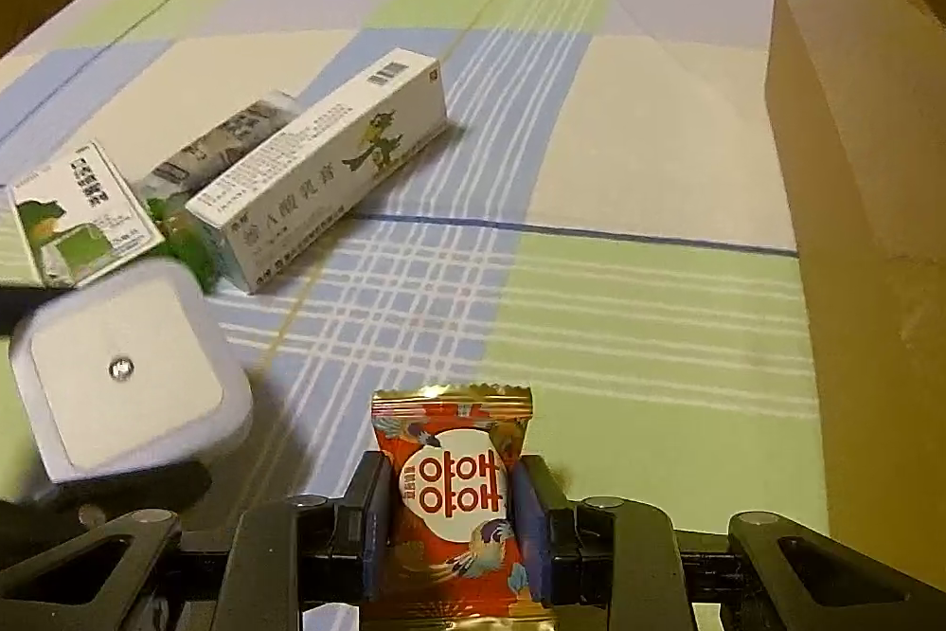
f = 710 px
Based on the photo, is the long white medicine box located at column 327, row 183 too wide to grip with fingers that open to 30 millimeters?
Yes
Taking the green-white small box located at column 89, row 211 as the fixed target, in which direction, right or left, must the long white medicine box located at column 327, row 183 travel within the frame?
Left
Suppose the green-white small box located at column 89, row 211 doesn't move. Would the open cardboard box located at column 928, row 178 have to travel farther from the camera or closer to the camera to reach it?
Farther
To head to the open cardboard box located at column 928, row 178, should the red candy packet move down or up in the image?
Up
